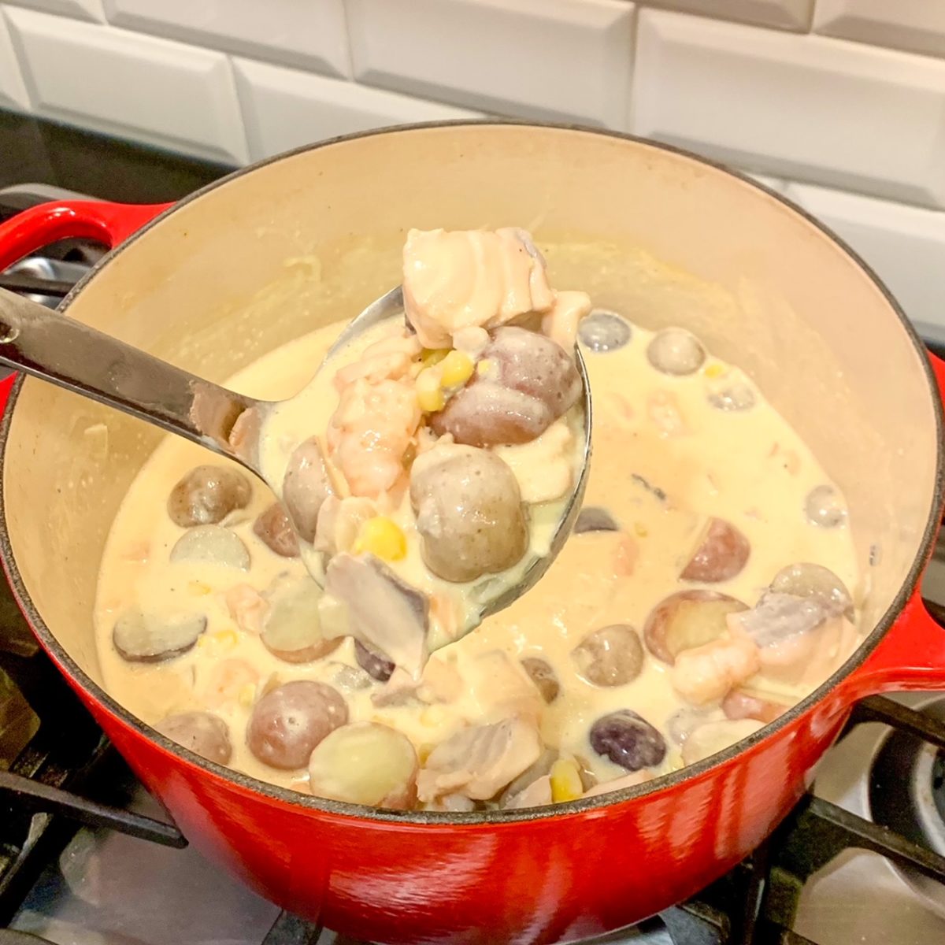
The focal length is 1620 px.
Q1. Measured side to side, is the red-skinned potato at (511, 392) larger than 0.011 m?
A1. Yes.

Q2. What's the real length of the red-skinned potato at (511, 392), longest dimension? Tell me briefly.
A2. Around 0.042 m long.

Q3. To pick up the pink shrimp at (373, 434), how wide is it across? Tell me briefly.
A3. Something like 0.023 m.

